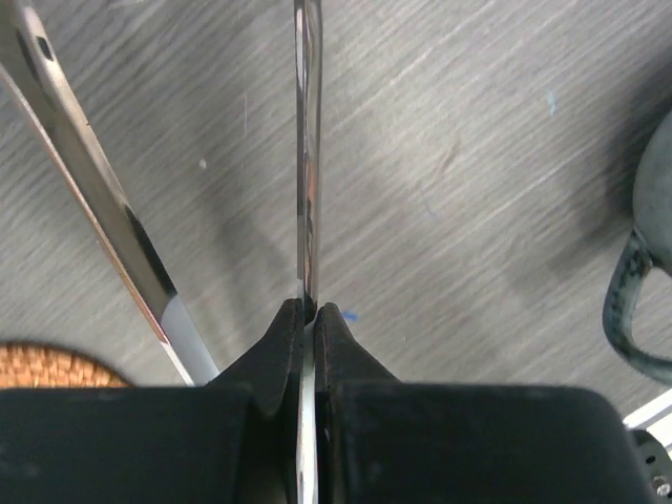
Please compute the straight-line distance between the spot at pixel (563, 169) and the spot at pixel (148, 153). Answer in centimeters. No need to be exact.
About 16 cm.
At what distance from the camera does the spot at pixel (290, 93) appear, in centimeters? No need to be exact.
About 15 cm.
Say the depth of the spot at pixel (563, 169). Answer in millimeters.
About 186 mm.
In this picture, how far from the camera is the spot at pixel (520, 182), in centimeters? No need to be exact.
About 18 cm.
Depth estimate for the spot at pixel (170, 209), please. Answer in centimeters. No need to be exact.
About 16 cm.
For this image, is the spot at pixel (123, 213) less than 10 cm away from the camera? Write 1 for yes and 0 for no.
0
